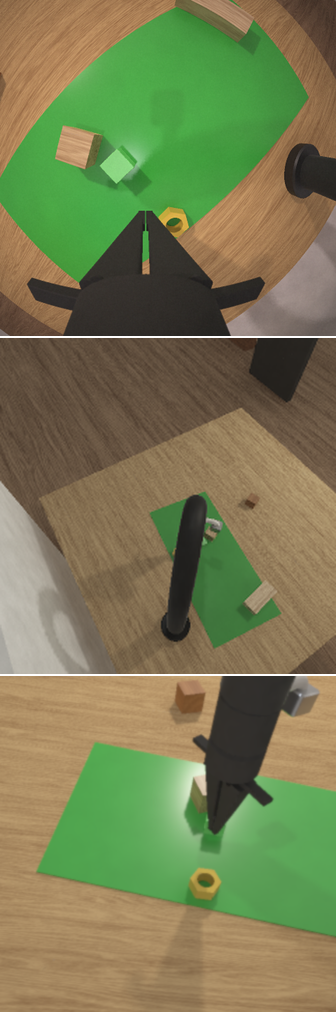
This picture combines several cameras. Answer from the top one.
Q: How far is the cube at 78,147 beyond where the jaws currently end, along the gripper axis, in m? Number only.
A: 0.017
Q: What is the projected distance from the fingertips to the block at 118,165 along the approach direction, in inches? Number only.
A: 1.1
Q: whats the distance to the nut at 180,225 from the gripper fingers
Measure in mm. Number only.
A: 72
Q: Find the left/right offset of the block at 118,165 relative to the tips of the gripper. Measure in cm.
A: left: 2.8
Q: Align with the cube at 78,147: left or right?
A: left
